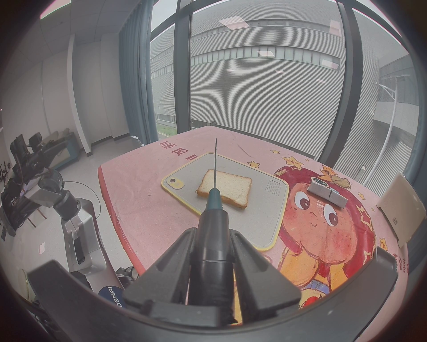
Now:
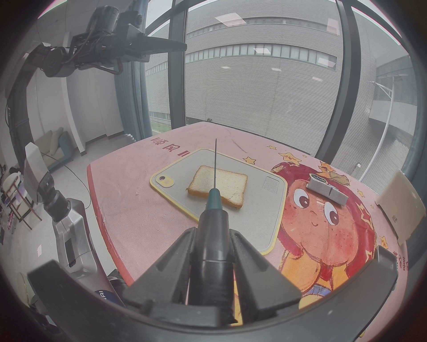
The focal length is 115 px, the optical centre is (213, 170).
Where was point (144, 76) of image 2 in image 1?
[150, 79]
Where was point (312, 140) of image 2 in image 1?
[315, 143]
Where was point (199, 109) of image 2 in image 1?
[204, 111]
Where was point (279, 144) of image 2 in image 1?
[283, 148]
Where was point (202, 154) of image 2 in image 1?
[209, 158]
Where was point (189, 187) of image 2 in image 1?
[198, 189]
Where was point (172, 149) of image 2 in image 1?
[180, 153]
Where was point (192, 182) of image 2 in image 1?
[201, 185]
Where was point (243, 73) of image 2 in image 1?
[247, 77]
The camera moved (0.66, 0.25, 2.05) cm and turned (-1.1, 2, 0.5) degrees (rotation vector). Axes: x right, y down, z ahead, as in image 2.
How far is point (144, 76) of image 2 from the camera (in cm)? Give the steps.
In image 1: (150, 79)
Lens distortion: too large to triangulate
Depth by eye ≈ 117.0 cm
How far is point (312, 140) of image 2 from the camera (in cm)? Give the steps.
In image 1: (315, 143)
Lens distortion: too large to triangulate
Depth by eye ≈ 65.3 cm
